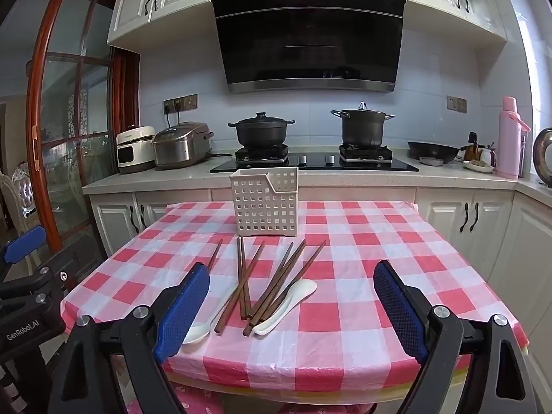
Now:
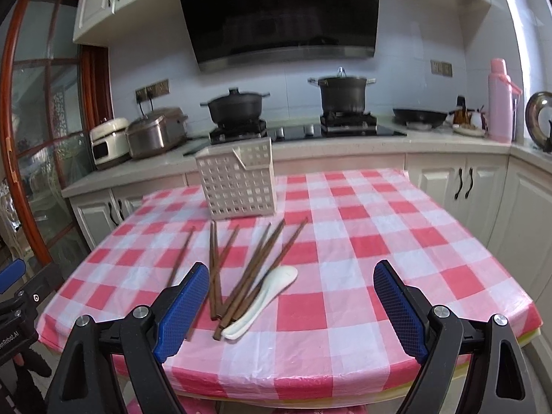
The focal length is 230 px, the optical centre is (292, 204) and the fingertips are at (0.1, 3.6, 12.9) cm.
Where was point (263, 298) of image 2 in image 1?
[287, 304]
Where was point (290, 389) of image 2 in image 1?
[307, 378]
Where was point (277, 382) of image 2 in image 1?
[298, 371]
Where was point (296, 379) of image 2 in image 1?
[313, 370]
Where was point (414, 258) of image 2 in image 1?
[416, 280]
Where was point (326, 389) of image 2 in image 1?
[336, 381]
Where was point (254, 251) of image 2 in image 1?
[278, 265]
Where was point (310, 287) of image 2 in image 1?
[327, 298]
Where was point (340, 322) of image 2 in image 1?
[352, 326]
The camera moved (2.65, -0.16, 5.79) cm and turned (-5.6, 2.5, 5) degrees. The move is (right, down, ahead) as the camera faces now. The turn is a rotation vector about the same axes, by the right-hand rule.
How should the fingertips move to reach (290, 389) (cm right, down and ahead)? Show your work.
Match in image 1: (307, 378)
Lens distortion: too large to triangulate
Depth by eye: about 17.0 cm
Right of the camera: about -0.2 cm
Down from the camera: about 17.9 cm
From the fingertips = (right, down, depth) - fingertips = (-0.2, 17.9, 17.0) - (0.1, 3.6, 12.9) = (-0.3, 14.3, 4.1) cm
Between the fingers? no
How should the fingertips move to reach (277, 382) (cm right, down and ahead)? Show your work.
Match in image 1: (298, 371)
Lens distortion: too large to triangulate
Depth by eye: about 17.0 cm
Right of the camera: about -1.4 cm
Down from the camera: about 16.9 cm
From the fingertips = (right, down, depth) - fingertips = (-1.4, 16.9, 17.0) - (0.1, 3.6, 12.9) = (-1.5, 13.3, 4.1) cm
Between the fingers? no
